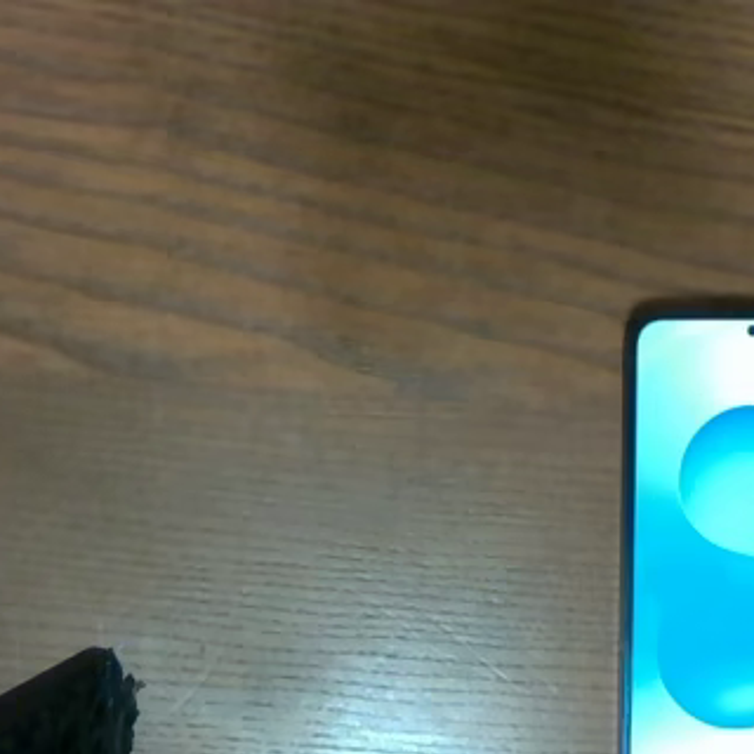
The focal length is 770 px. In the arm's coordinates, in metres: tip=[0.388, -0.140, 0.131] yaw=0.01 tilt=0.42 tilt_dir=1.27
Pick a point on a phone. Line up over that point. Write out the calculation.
Phone: at (743, 375)
Spot straight below the gripper: (408, 508)
Error right in the picture ≈ 0.098 m
Error up in the picture ≈ 0.042 m
Picture right, in the arm's axes = (cos(yaw), sin(yaw)) = (cos(0.01), sin(0.01)) = (1.000, 0.010)
Picture up, in the arm's axes = (-sin(yaw), cos(yaw)) = (-0.010, 1.000)
Move = error right · picture right + error up · picture up = 0.098 · (1.000, 0.010) + 0.042 · (-0.010, 1.000) = (0.098, 0.043) m
Target = tip + move = (0.388, -0.140) + (0.098, 0.043) = (0.486, -0.097) m
Length of the move = √(0.098² + 0.043²) = 0.107 m
Lined up to begin with (within 0.02 m)? 0.107 ≥ 0.02, so no
